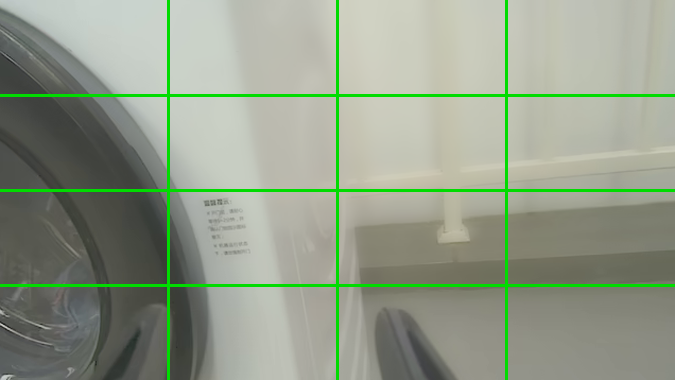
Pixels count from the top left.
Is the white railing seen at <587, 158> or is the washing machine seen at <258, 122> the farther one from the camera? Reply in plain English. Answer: Probably the white railing.
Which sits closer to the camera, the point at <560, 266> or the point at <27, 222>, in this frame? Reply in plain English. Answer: The point at <27, 222>, I think.
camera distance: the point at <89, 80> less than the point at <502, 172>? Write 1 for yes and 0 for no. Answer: 1
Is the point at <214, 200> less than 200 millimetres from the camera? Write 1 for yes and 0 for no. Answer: 0
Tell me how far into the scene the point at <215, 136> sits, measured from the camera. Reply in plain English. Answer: That's 352 millimetres.
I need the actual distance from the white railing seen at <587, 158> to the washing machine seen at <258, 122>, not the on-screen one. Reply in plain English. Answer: I'd say 951 millimetres.
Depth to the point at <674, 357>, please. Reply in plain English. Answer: The point at <674, 357> sits about 863 millimetres away.
